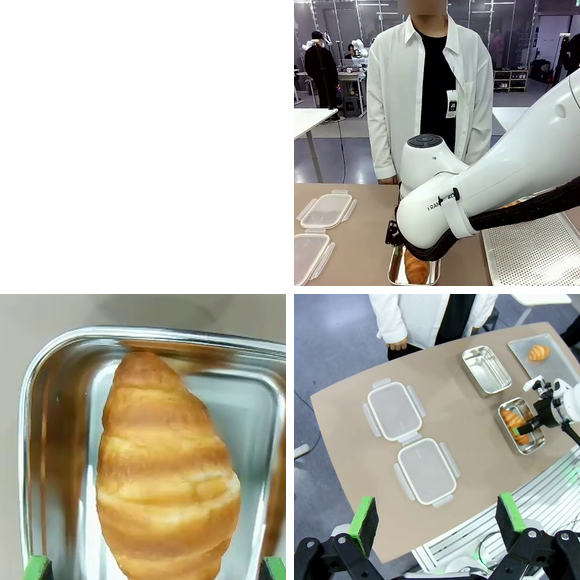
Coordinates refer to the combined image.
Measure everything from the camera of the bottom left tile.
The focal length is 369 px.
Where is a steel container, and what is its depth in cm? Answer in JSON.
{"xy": [42, 496], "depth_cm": 16.1}
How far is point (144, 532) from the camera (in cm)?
15.8
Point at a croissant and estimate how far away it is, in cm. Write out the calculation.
Position in the image: (166, 487)
Opposite edges: (97, 485), (240, 497)
Size in the image = √((240 - 97)² + (497 - 485)²) = 144 px
Real size ≈ 6.6 cm
Distance = focal length · real size / size in the image = 369 · 6.6 / 144 = 16.9 cm
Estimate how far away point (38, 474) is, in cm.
15.5
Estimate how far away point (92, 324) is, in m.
0.181
